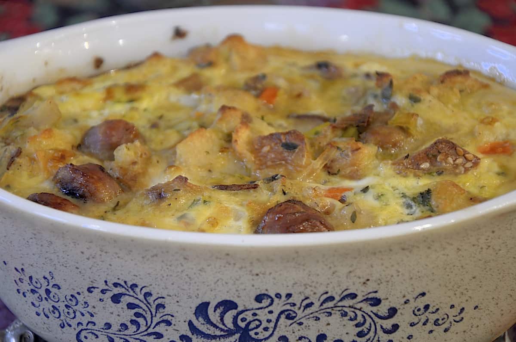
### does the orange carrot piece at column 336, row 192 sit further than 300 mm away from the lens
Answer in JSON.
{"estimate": true}

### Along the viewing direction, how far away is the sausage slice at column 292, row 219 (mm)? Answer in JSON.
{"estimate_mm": 345}

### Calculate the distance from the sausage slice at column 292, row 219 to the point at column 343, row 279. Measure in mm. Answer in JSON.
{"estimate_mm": 36}

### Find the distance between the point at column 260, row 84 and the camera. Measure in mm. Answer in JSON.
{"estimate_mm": 482}

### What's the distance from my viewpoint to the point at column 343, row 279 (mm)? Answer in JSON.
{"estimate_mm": 320}

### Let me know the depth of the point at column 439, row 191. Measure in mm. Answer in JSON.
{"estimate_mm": 368}

